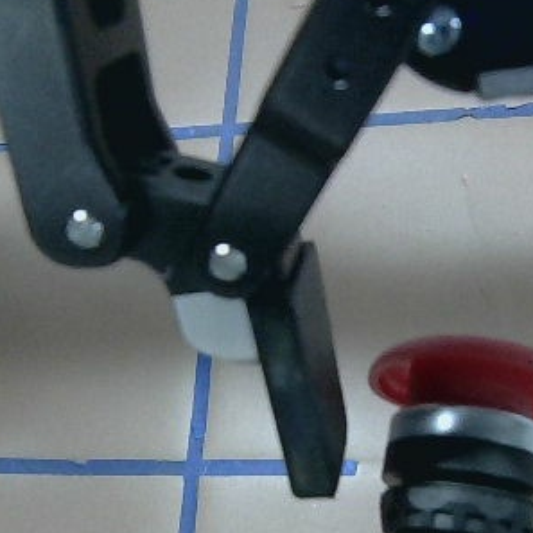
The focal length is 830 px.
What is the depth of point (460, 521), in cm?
13.4
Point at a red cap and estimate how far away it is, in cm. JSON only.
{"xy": [433, 370], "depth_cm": 14.2}
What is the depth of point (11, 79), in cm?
10.9
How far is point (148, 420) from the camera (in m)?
0.524
